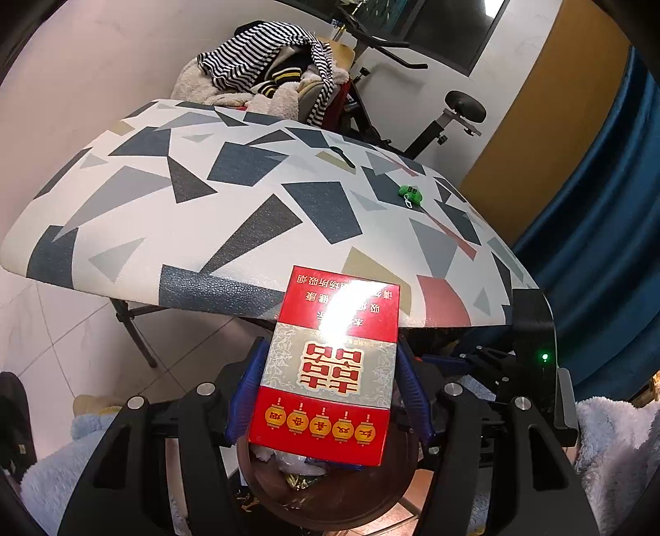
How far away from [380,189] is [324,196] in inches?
5.81

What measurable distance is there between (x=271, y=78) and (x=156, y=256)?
842 mm

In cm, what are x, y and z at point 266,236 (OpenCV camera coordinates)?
(-6.4, -3.9, 25.8)

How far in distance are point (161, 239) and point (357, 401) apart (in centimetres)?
22.2

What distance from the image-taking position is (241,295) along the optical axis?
206 mm

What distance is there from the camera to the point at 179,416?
58 millimetres

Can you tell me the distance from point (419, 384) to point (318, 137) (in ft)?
1.991

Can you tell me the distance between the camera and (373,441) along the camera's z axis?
80 millimetres

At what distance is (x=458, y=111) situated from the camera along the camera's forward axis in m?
0.848

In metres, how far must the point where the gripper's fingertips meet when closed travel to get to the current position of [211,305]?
0.115

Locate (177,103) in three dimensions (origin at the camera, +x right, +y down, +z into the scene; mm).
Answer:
(-389, -440, 456)

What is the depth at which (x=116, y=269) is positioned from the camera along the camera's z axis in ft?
0.549

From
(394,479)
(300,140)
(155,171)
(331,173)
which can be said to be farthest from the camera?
(300,140)

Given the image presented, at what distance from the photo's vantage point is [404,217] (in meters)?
0.405

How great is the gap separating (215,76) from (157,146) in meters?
0.652

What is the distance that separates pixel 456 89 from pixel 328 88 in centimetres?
81.9

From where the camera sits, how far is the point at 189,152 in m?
0.321

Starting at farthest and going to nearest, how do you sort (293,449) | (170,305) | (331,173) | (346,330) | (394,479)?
(331,173), (394,479), (170,305), (346,330), (293,449)

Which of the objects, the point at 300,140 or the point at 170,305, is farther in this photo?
the point at 300,140

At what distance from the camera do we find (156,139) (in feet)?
1.043

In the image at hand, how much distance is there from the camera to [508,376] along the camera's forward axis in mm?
164

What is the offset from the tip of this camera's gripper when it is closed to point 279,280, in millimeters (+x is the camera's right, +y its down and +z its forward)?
(-43, -28, 97)

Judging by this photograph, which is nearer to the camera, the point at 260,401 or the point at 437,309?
the point at 260,401

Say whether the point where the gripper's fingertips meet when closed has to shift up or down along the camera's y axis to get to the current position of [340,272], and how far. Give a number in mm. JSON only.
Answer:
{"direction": "up", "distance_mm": 36}

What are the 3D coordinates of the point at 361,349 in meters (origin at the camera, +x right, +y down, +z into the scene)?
(0.014, 0.031, 0.101)

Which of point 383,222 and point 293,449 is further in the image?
point 383,222

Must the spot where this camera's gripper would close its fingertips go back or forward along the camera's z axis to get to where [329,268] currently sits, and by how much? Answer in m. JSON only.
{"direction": "forward", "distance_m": 0.130}
